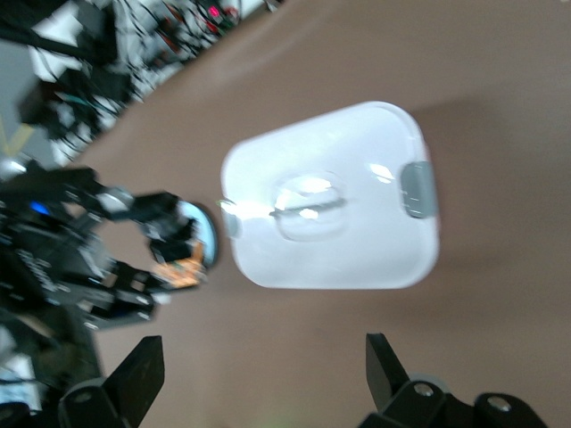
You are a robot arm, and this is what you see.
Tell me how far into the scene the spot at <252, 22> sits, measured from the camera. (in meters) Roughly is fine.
0.71 m

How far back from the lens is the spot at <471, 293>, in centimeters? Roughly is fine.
53 cm

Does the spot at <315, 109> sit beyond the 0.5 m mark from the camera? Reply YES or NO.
YES

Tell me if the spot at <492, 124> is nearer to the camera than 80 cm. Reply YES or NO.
YES

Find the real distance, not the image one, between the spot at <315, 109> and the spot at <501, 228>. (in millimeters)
370 mm

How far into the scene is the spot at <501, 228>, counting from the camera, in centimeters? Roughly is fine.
49 cm

